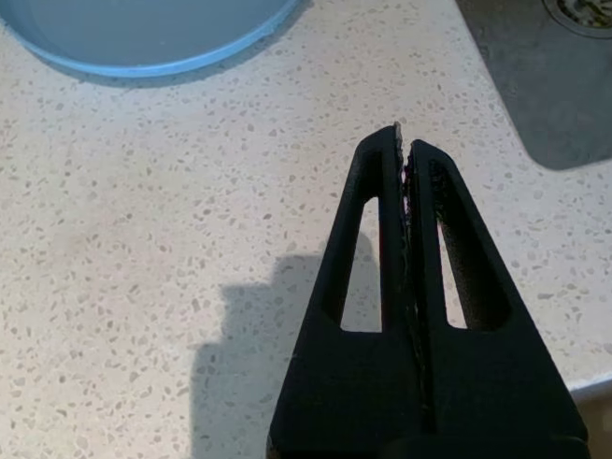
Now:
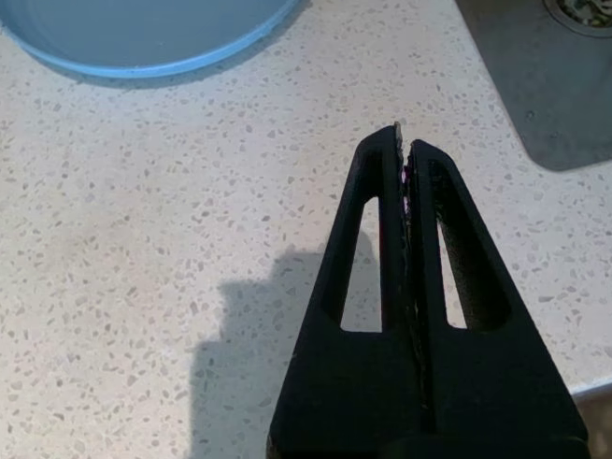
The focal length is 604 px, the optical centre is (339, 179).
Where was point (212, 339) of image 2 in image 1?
[214, 336]
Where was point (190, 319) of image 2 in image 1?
[191, 316]
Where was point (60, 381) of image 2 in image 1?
[62, 378]
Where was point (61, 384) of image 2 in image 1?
[63, 381]
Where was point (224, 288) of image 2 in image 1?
[226, 285]
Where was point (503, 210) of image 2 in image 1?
[503, 208]
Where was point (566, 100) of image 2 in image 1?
[566, 100]
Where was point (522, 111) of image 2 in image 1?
[522, 112]
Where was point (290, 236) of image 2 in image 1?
[291, 234]
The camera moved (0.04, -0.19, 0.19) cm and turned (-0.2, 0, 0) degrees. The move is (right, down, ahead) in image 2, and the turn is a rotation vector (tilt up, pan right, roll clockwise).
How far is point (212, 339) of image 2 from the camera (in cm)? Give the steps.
Same point in image 1: (214, 336)
Lens distortion: small
With the camera's turn undone = (214, 336) rotated by (0.2, 0, 0) degrees = (214, 334)
Disparity in y = 334 - 339 = -5 px, too small to triangulate
Depth ≈ 27.8 cm
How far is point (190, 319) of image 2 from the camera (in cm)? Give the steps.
Same point in image 1: (191, 316)
Lens distortion: small
With the camera's turn undone = (191, 316) rotated by (0.2, 0, 0) degrees = (191, 314)
Disparity in y = 314 - 319 = -5 px, too small to triangulate
Depth ≈ 28.3 cm
